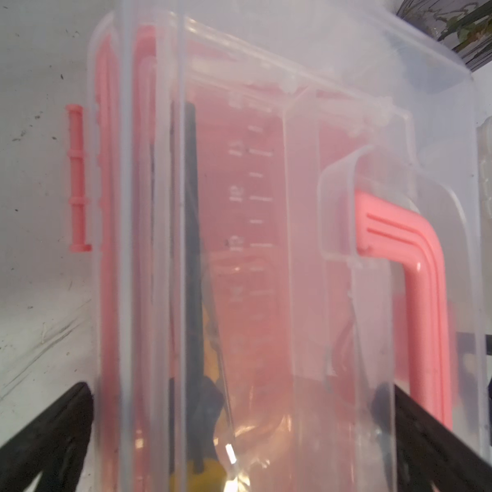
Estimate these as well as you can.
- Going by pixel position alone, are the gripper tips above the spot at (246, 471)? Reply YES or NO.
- YES.
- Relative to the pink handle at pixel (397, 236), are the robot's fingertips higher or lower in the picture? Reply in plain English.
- The robot's fingertips are lower in the picture.
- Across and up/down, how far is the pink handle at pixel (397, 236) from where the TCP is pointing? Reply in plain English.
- Move 5.0 centimeters to the right and 5.0 centimeters up.
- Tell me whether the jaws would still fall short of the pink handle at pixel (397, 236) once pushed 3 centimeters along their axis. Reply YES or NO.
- NO
